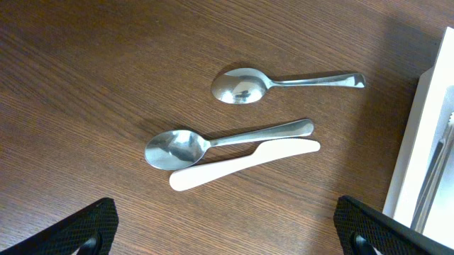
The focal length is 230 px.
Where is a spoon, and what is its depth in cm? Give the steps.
Pixel: (240, 87)
Edges: (212, 86), (364, 86)
Size in the image = 364 - 212 = 152 px
True size ≈ 18.9 cm
Distance from the camera = focal length · true size / size in the image = 230 · 18.9 / 152 = 28.6 cm
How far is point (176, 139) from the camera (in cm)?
24.4
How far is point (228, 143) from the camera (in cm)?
25.9
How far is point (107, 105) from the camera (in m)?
0.253
